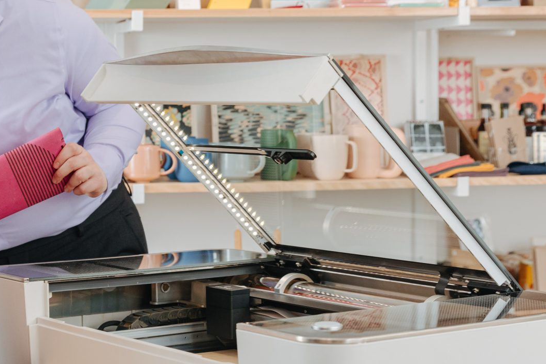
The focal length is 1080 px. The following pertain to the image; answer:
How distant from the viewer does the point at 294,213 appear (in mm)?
1669

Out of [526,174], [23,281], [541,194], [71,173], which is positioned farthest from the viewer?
[541,194]

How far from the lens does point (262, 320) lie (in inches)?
57.5

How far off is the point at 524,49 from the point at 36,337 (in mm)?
3124

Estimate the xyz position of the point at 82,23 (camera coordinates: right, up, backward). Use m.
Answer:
(-0.36, 0.30, -2.01)

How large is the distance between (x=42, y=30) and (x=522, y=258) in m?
2.35

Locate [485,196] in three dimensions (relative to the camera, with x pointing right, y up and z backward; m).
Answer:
(0.78, -0.06, -4.19)

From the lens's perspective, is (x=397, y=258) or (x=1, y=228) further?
(x=1, y=228)

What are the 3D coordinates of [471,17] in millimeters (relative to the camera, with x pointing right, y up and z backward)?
(606, 507, -3494)

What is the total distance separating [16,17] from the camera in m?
1.90

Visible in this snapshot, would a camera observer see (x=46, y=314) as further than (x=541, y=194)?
No

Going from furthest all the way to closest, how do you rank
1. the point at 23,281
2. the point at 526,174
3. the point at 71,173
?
the point at 526,174
the point at 71,173
the point at 23,281

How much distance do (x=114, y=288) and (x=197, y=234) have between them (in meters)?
2.09

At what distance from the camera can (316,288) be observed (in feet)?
5.01

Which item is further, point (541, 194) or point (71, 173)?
point (541, 194)

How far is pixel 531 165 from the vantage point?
3.52 metres

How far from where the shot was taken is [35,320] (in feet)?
4.64

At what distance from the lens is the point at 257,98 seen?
1.17 metres

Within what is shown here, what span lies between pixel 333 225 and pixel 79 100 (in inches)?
25.8

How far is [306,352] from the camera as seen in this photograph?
1.03 metres

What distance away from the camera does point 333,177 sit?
2.57 m

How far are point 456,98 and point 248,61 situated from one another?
2.96 meters

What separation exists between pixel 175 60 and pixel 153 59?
0.04m
